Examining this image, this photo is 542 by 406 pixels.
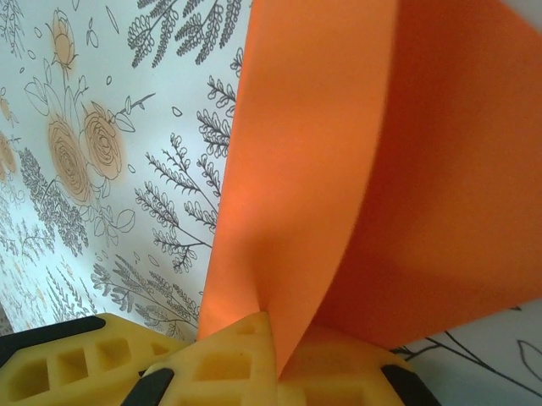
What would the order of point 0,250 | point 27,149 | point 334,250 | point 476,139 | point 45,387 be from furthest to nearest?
point 0,250 → point 27,149 → point 45,387 → point 334,250 → point 476,139

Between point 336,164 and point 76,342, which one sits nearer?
point 336,164

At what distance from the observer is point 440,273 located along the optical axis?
0.198 feet

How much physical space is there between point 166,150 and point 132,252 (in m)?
0.061

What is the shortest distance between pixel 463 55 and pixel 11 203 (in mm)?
315

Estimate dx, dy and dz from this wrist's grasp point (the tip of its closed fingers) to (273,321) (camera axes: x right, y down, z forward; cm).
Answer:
(-0.1, -0.6, -1.0)

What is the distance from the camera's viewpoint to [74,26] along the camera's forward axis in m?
0.111

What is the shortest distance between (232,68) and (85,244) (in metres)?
0.147

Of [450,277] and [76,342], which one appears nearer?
[450,277]

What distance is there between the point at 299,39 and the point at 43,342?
0.120 metres

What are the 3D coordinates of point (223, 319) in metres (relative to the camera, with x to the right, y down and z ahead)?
(-0.015, 0.036, 0.101)

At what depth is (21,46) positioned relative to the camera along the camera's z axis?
0.146m

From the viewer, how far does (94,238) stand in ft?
0.536

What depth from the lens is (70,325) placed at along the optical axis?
115mm

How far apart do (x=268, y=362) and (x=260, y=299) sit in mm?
25

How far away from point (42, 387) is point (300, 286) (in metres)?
0.093

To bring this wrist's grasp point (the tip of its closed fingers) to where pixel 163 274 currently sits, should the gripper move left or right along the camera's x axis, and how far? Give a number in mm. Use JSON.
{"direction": "left", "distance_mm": 44}

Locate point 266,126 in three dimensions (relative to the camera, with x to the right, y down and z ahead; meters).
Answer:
(-0.002, -0.017, 0.072)

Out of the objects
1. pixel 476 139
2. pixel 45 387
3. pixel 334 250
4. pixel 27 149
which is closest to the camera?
pixel 476 139

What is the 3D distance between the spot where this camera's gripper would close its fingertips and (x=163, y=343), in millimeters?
54

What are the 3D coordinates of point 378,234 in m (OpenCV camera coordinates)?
(0.020, 0.006, 0.064)

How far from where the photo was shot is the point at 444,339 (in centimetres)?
6.2

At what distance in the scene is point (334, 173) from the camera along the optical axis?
0.066 m

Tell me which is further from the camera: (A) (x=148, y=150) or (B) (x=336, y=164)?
(A) (x=148, y=150)

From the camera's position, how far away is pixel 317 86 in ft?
0.204

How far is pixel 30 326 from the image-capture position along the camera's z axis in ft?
1.320

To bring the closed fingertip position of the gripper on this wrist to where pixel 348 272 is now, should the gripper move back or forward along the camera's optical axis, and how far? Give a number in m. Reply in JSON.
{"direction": "back", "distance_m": 0.022}
